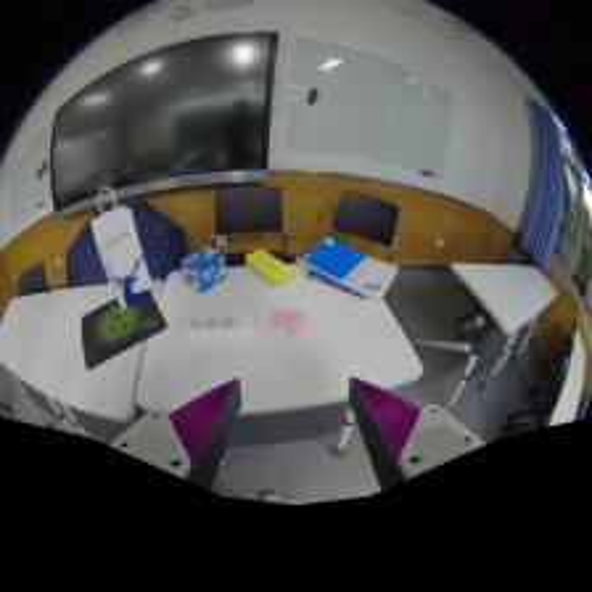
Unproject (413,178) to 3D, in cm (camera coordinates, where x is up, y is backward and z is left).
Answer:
(104.2, -167.9, -104.9)

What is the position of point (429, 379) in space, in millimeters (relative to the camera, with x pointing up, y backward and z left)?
(-605, -1378, -956)

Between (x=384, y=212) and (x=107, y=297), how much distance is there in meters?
1.601

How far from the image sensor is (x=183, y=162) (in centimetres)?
117.8

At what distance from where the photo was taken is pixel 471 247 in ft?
7.924

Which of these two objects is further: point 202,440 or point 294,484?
point 294,484

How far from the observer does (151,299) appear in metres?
0.618

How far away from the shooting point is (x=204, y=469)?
0.236 feet

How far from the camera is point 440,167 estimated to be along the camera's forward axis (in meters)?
1.610

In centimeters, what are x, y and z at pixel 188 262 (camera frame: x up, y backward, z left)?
(9.6, -63.5, 32.0)

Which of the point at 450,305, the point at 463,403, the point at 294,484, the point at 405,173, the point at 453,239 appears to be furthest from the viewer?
the point at 453,239

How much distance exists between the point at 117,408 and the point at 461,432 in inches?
22.93

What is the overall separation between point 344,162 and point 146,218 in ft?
4.737

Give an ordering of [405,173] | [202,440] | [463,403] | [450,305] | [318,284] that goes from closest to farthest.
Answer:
[202,440] → [318,284] → [463,403] → [405,173] → [450,305]

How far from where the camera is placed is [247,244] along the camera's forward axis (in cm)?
182.6

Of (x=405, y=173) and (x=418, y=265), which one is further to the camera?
(x=418, y=265)

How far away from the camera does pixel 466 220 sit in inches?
82.74

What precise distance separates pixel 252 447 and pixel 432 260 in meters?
2.644

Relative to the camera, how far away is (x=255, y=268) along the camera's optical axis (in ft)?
2.477

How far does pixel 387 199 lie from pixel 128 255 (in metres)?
1.932

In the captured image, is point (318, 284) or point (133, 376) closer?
point (133, 376)

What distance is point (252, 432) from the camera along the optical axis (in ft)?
2.224

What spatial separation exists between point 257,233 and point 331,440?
1.540m
